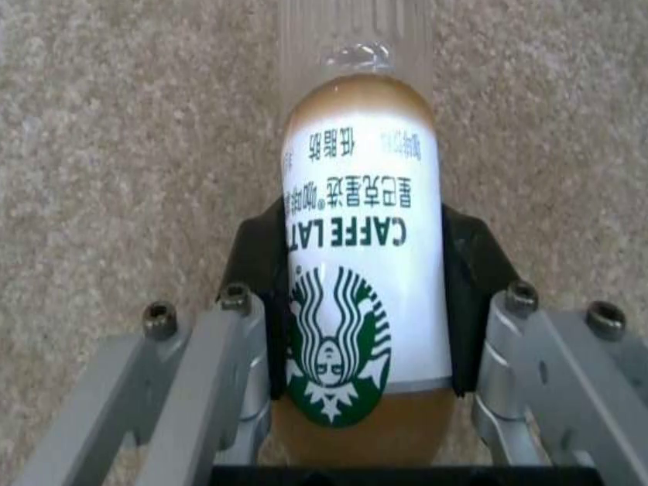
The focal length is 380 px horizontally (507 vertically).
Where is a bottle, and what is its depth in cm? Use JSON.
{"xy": [368, 397], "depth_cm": 9.2}
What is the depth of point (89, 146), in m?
0.142
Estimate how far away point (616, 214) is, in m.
0.138
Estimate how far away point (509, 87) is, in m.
0.150
